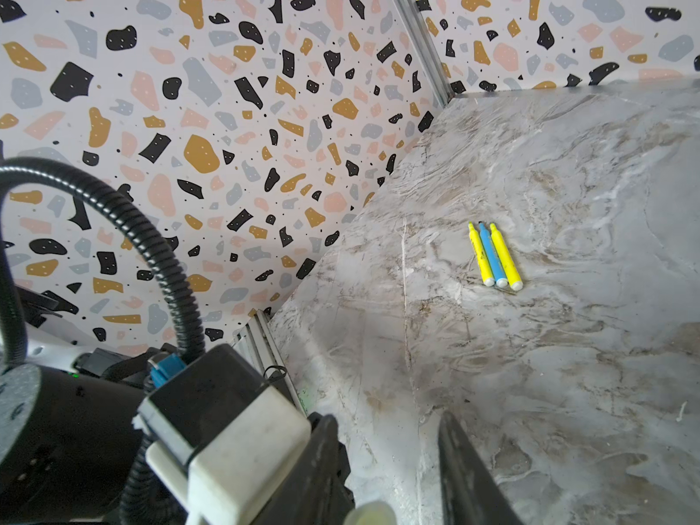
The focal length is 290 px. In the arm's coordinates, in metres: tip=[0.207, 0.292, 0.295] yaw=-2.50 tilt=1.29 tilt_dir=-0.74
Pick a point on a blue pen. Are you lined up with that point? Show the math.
Blue pen: pixel (497, 270)
Spot straight below the gripper: (550, 511)
Offset right in the picture ≈ 0.025 m, after correcting for the viewing angle (in raw pixels, the point is left of the landing spot)
Offset up in the picture ≈ 0.244 m
Picture right, in the arm's axes = (cos(yaw), sin(yaw)) = (cos(-2.50), sin(-2.50)) = (-0.801, -0.598)
Picture up, in the arm's axes = (-sin(yaw), cos(yaw)) = (0.598, -0.801)
Move = offset right × picture right + offset up × picture up = 0.025 × (-0.801, -0.598) + 0.244 × (0.598, -0.801) = (0.126, -0.210) m
Target = tip + move = (0.207, 0.292) + (0.126, -0.210) = (0.333, 0.082) m
Length of the move = √(0.126² + (-0.210)²) = 0.245 m
Lined up (within 0.02 m)? 0.245 ≥ 0.02, so no
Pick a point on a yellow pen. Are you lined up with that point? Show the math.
Yellow pen: pixel (497, 239)
Spot straight below the gripper: (550, 511)
Offset right in the picture ≈ 0.038 m, after correcting for the viewing angle (in raw pixels, the point is left of the landing spot)
Offset up in the picture ≈ 0.293 m
Picture right, in the arm's axes = (cos(yaw), sin(yaw)) = (cos(-2.50), sin(-2.50)) = (-0.801, -0.598)
Picture up, in the arm's axes = (-sin(yaw), cos(yaw)) = (0.598, -0.801)
Move = offset right × picture right + offset up × picture up = 0.038 × (-0.801, -0.598) + 0.293 × (0.598, -0.801) = (0.145, -0.257) m
Target = tip + move = (0.207, 0.292) + (0.145, -0.257) = (0.352, 0.035) m
Length of the move = √(0.145² + (-0.257)²) = 0.295 m
Lined up (within 0.02 m)? 0.295 ≥ 0.02, so no
